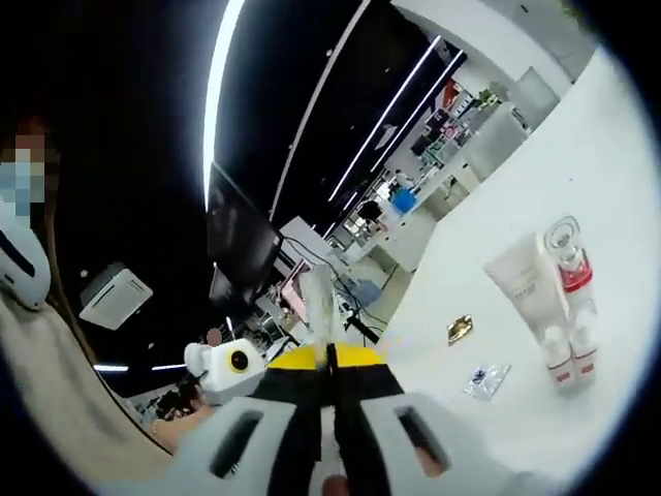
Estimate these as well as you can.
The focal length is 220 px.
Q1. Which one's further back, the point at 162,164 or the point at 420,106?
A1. the point at 420,106

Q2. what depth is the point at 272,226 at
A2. 0.55 m

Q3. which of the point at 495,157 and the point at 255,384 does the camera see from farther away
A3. the point at 495,157

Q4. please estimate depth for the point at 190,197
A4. 2.16 m

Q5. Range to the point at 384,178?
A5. 5.05 m

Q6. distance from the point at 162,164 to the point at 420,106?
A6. 5.58 m

